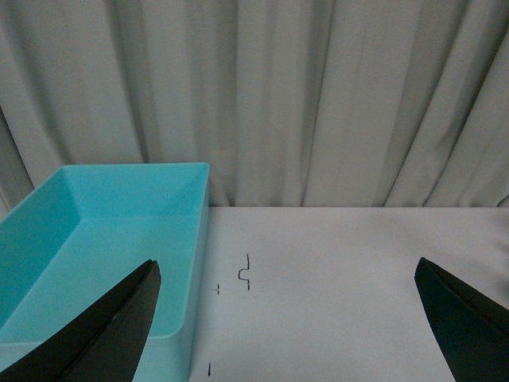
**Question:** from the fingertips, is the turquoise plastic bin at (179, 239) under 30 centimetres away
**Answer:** nope

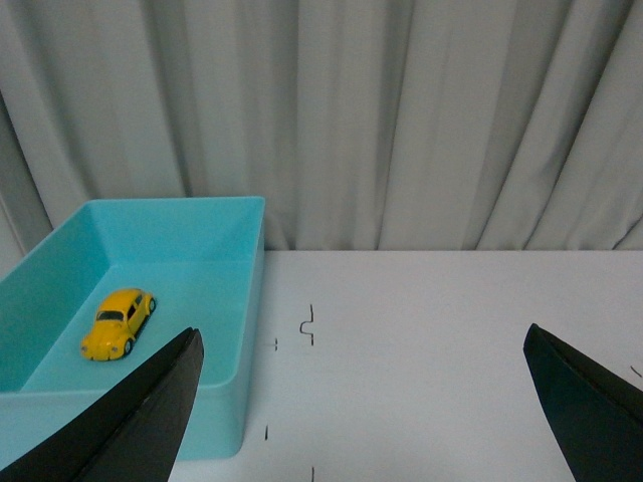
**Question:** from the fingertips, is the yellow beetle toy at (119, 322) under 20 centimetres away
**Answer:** nope

